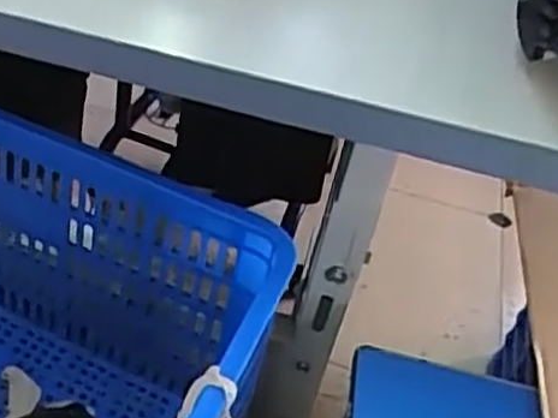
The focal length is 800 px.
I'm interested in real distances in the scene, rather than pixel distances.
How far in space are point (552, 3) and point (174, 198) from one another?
353 mm

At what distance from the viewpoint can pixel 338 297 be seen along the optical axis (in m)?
0.901

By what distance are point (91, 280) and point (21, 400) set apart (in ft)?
0.514

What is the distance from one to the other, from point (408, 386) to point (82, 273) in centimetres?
35.4

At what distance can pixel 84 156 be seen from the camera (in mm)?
755

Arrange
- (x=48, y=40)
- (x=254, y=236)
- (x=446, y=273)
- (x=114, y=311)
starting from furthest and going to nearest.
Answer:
(x=446, y=273) > (x=114, y=311) > (x=254, y=236) > (x=48, y=40)

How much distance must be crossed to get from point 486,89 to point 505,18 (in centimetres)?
11.2

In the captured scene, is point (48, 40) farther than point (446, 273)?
No

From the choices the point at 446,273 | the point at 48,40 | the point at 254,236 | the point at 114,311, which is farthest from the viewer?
the point at 446,273

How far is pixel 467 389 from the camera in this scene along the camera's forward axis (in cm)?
82.4

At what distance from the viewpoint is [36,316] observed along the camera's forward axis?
95.1 centimetres

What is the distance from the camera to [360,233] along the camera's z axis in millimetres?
836

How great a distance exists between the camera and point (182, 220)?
756mm

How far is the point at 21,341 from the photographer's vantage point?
36.71 inches

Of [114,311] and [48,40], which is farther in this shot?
[114,311]

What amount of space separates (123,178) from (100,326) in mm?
236

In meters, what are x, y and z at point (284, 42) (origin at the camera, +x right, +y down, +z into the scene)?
(0.006, -0.188, 0.902)

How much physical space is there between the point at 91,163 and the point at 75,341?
274mm

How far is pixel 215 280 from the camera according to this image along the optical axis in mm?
797

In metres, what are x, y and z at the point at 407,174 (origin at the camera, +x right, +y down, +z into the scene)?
(0.236, -0.067, 1.555)

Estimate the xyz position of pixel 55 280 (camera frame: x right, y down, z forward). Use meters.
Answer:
(-0.253, 0.082, 0.892)

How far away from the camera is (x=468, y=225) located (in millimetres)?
1587

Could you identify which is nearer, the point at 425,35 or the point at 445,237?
the point at 425,35
